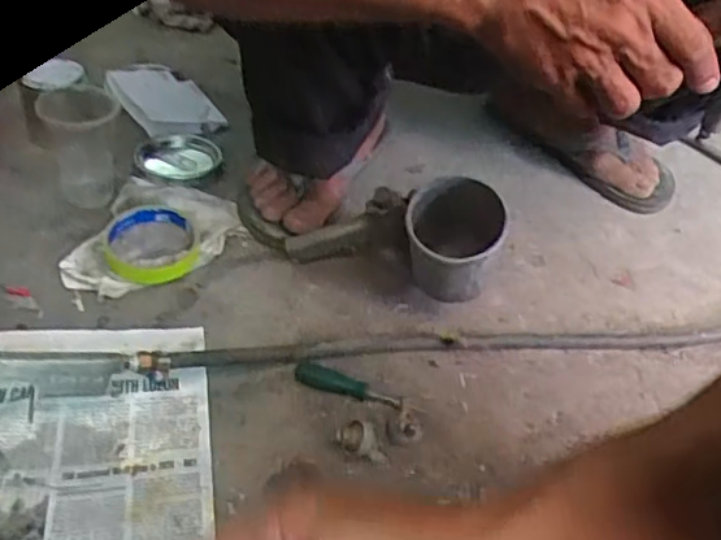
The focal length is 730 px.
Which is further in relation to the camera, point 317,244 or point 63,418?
point 317,244

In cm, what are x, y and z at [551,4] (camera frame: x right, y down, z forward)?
(11.3, -15.8, 43.5)

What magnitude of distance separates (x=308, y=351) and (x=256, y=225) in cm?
19.4

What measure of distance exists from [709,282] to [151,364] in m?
0.589

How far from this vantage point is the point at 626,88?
0.435 m

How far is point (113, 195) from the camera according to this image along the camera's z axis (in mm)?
775

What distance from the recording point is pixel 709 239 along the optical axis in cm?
85.7

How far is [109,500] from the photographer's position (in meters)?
0.511

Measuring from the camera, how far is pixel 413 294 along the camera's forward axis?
718mm

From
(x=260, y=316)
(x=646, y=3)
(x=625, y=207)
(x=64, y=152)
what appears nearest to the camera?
(x=646, y=3)

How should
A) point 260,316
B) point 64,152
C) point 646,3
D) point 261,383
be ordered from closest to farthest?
point 646,3
point 261,383
point 260,316
point 64,152

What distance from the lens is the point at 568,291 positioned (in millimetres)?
760

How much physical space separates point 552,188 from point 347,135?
354 mm

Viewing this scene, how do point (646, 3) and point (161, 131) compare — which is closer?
point (646, 3)

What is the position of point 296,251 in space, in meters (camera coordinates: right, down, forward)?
(-0.063, -0.019, 0.721)

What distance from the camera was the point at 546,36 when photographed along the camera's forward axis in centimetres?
42.3

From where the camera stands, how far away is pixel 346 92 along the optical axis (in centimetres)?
64.6

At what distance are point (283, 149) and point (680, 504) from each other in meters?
0.482

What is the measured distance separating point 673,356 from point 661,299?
0.287 ft

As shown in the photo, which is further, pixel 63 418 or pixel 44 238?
pixel 44 238

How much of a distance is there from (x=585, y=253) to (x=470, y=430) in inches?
12.36

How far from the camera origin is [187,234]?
717 millimetres

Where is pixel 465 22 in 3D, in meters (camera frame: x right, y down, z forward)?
(0.063, -0.149, 0.442)
